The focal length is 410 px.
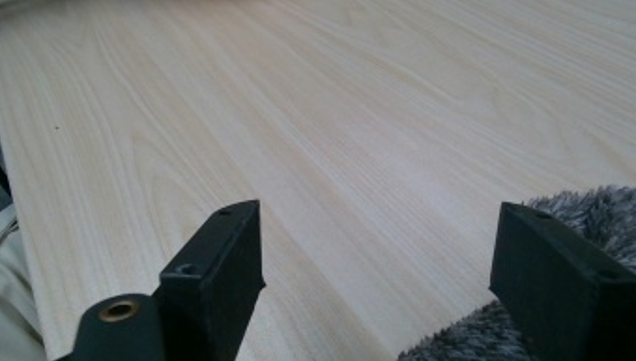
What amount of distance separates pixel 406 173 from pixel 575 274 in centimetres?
13.1

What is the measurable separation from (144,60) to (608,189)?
296 mm

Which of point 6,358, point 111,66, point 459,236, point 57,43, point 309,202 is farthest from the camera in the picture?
point 57,43

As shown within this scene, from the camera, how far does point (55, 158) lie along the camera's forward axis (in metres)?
0.243

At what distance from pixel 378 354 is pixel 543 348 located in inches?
2.91

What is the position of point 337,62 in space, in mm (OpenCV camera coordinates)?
(13, -77, 270)

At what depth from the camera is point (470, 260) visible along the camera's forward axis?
162 mm

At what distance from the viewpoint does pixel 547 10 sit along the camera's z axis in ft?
0.921

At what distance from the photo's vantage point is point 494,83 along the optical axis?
0.771 ft

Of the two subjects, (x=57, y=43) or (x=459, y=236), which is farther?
(x=57, y=43)

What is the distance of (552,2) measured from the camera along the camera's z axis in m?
0.287

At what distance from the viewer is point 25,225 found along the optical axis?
210 mm

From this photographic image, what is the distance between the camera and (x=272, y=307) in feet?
0.527

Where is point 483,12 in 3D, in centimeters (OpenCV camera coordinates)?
(11.9, -12.1, 29.0)

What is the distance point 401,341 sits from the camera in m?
0.145

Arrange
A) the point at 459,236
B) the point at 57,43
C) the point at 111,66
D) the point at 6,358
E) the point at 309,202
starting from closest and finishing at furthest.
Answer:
1. the point at 459,236
2. the point at 309,202
3. the point at 6,358
4. the point at 111,66
5. the point at 57,43

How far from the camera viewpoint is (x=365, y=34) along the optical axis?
0.290 meters

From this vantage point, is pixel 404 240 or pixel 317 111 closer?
pixel 404 240

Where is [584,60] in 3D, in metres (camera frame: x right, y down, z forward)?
(0.161, -0.072, 0.239)

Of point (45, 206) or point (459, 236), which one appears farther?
point (45, 206)

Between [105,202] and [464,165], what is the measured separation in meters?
0.182

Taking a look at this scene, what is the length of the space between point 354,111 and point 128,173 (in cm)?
12.9

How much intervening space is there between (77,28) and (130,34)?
0.056 meters
